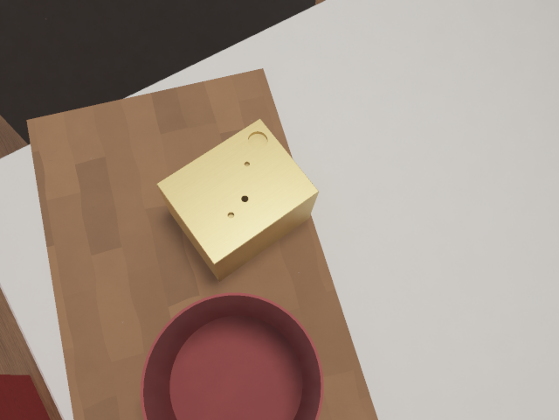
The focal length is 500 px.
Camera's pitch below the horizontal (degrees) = 71
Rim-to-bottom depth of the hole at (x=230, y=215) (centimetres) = 0.6
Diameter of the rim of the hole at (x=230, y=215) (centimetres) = 0.5
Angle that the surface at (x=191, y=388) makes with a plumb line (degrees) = 90
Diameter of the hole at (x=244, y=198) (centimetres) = 0.6
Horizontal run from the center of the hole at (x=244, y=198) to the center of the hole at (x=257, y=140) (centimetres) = 5.0
